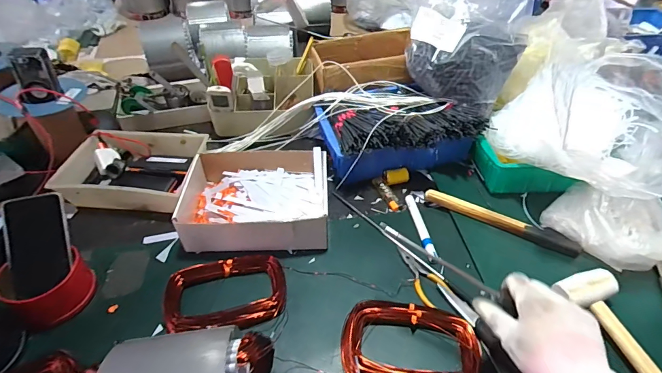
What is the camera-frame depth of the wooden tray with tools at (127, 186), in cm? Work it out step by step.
Opposite edges: (46, 187), (207, 135)
Actual size across the view ≈ 33.1 cm
Size in the image = sqrt((207 - 46)^2 + (187 - 135)^2) = 169 px
Focal length ≈ 380 px
Depth = focal length * actual size / size in the image = 380 * 33.1 / 169 = 74.4 cm
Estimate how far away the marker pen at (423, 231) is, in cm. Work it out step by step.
Opposite edges: (407, 195), (432, 256)
Actual size across the view ≈ 11.6 cm
Size in the image = sqrt((432 - 407)^2 + (256 - 195)^2) = 66 px
Depth = focal length * actual size / size in the image = 380 * 11.6 / 66 = 66.8 cm
